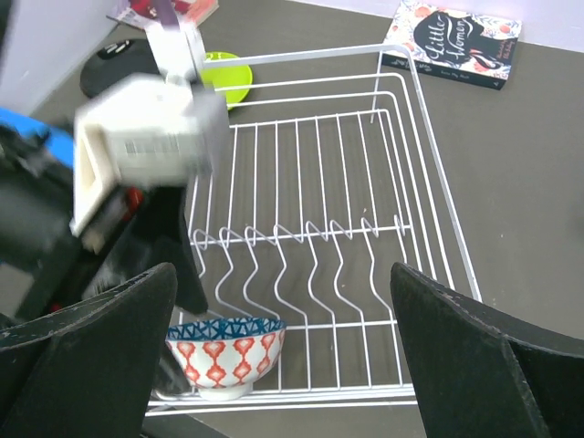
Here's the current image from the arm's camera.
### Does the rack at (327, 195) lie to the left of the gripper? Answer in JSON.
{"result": false}

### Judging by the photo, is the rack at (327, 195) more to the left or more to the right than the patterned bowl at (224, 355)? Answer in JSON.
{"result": "right"}

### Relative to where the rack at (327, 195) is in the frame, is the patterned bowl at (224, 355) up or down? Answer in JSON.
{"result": "down"}

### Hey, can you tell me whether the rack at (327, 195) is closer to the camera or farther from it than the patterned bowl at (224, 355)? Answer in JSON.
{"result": "farther"}

